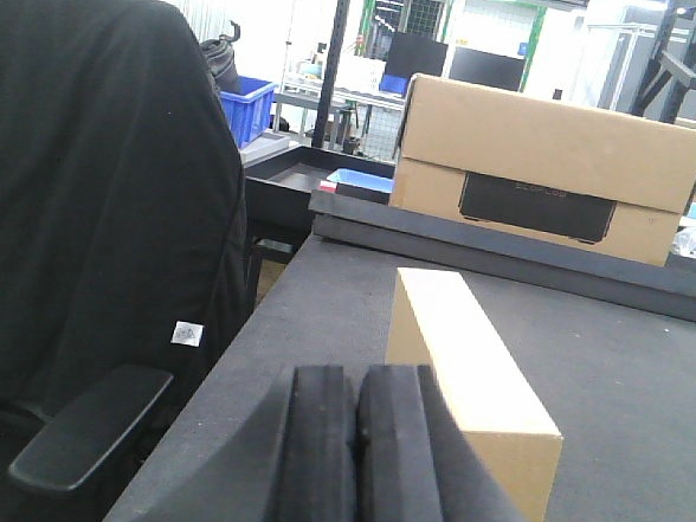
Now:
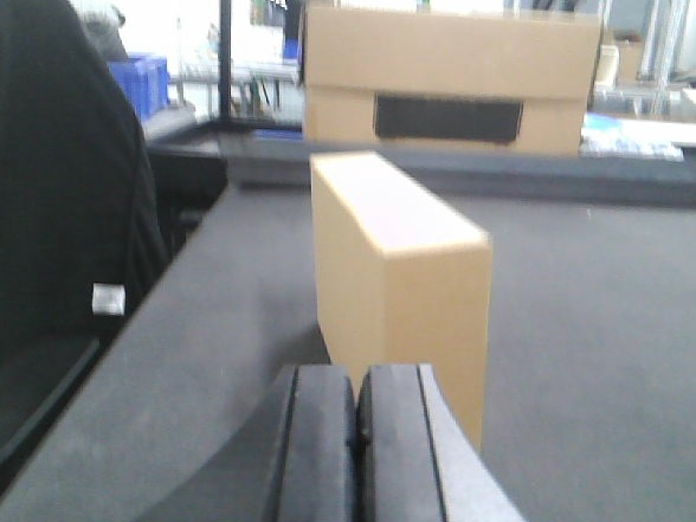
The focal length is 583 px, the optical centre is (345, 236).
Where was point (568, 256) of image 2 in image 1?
[638, 381]
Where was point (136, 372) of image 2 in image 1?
[208, 441]
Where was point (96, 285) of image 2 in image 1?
[179, 323]
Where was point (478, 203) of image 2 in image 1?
[553, 299]
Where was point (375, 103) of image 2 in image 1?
[465, 182]
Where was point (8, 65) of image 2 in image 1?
[140, 111]
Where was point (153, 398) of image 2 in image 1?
hidden
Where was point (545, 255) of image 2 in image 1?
[613, 375]
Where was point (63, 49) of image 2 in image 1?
[190, 102]
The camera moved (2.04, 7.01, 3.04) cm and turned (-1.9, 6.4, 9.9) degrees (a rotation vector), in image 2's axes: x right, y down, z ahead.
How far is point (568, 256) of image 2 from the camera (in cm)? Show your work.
Same point in image 1: (638, 381)
Lens distortion: small
With the camera's turn undone = (638, 381) rotated by (1.9, -6.4, -9.9) degrees = (577, 310)
Shift in y = 310 − 256 = 54 px
Pixels from centre = 310 − 236 = 74 px
Depth = (focal length × move down − pixels from centre × move ahead) ÷ shift = (583 × 7.01 − 74 × 3.04) ÷ 54 = (4086.83 − 224.96) ÷ 54 = 3861.87 ÷ 54 = 71.5 cm
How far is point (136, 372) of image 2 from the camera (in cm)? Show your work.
Same point in image 1: (208, 441)
Lens distortion: small
With the camera's turn undone = (208, 441) rotated by (1.9, -6.4, -9.9) degrees = (176, 452)
Shift in y = 452 − 372 = 80 px
Pixels from centre = 452 − 236 = 216 px
Depth = (focal length × move down − pixels from centre × move ahead) ÷ shift = (583 × 7.01 − 216 × 3.04) ÷ 80 = (4086.83 − 656.64) ÷ 80 = 3430.19 ÷ 80 = 42.9 cm
